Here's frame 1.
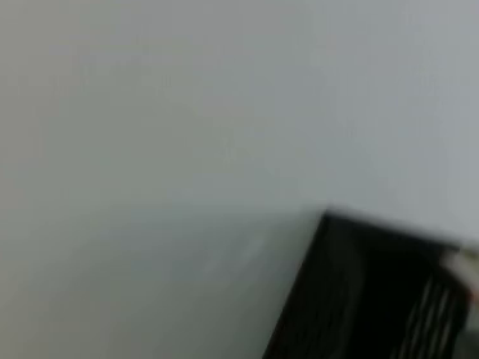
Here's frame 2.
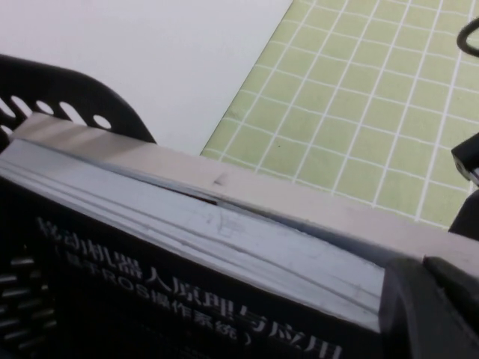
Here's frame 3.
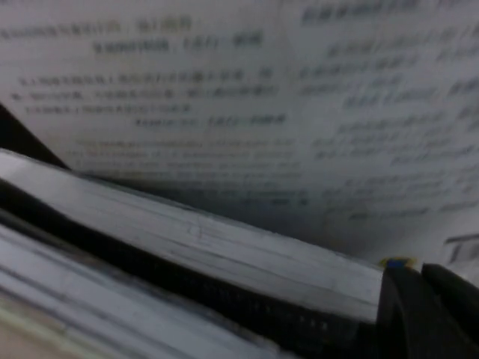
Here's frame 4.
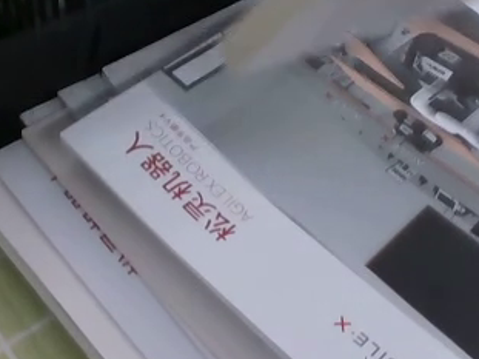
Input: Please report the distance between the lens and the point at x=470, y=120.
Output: 45 cm.
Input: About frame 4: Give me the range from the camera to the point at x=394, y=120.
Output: 44 cm.
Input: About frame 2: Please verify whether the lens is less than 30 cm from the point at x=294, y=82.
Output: No.
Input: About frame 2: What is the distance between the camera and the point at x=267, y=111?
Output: 53 cm.
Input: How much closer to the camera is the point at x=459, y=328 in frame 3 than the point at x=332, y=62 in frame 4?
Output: 37 cm.
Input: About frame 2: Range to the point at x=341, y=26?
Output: 61 cm.
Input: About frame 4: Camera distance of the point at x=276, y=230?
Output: 39 cm.
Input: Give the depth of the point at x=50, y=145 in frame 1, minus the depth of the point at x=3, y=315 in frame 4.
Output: 10 cm.
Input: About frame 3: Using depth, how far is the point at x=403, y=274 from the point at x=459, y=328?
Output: 2 cm.
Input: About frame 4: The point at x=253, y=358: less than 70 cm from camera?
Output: Yes.
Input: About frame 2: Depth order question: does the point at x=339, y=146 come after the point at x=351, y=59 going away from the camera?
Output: No.
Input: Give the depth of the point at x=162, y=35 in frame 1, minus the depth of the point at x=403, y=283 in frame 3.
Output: 42 cm.
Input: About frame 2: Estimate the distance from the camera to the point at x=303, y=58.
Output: 58 cm.
